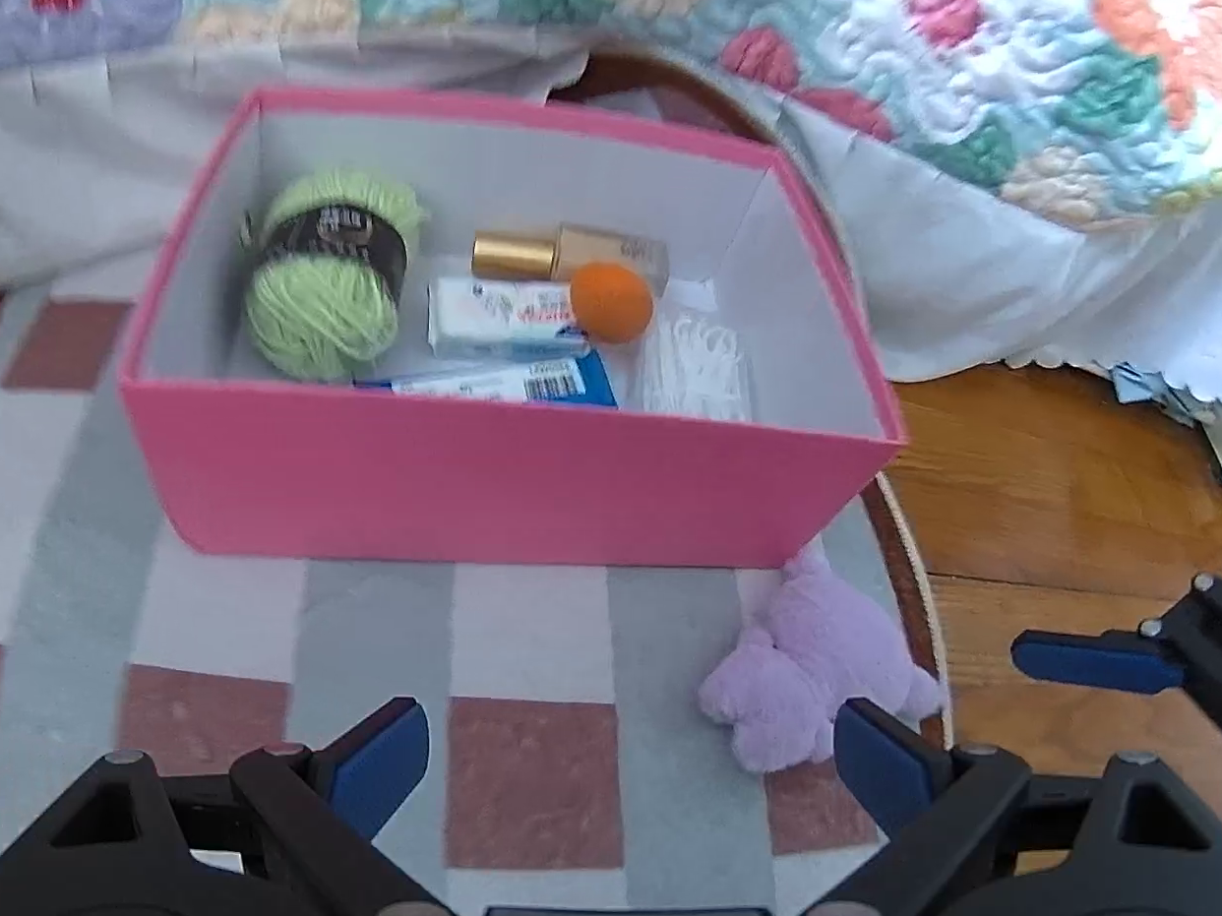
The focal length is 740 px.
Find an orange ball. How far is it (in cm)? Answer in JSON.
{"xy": [610, 300], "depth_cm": 34.6}
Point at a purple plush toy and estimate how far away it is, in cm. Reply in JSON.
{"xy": [815, 669], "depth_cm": 29.0}
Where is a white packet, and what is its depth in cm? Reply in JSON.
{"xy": [500, 320], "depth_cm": 35.4}
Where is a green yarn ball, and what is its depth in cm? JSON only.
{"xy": [328, 275], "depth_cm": 27.8}
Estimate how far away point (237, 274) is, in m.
0.317
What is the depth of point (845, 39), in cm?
29.6
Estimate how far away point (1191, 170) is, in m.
0.284
